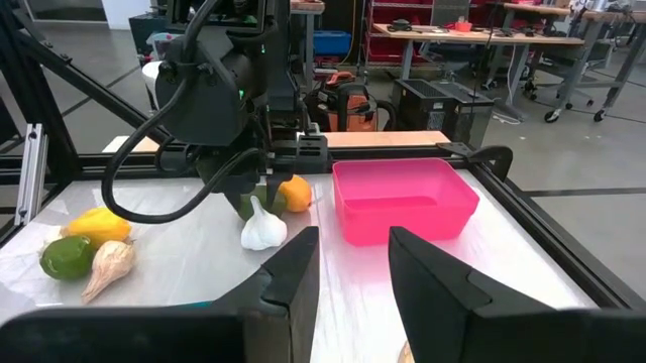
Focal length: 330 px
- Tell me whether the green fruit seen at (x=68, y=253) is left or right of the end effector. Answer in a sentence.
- In this image, the green fruit seen at (x=68, y=253) sits on the gripper's left.
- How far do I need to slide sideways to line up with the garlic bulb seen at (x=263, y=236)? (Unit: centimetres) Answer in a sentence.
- Lining my fingers up with the garlic bulb seen at (x=263, y=236) takes a sideways move of 9.1 cm to the left.
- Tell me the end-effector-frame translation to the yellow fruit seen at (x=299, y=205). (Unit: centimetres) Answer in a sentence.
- In gripper coordinates, the offset from the fingertips to the yellow fruit seen at (x=299, y=205) is 4.9 cm to the left, 14.3 cm down and 34.4 cm forward.
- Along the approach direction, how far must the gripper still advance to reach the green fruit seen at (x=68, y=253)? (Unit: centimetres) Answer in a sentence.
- Only counting the approach direction, the green fruit seen at (x=68, y=253) is forward of the fingertip plane by 21.3 cm.
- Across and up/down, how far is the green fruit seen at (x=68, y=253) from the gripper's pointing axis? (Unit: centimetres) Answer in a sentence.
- Aligning the claw with the green fruit seen at (x=68, y=253) in the gripper's own frame takes 29.7 cm to the left and 14.3 cm down.
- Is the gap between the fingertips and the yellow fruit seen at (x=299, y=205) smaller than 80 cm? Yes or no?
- Yes
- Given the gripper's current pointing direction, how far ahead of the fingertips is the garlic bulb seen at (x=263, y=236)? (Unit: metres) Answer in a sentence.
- The axial distance from the jaws to the garlic bulb seen at (x=263, y=236) is 0.280 m.
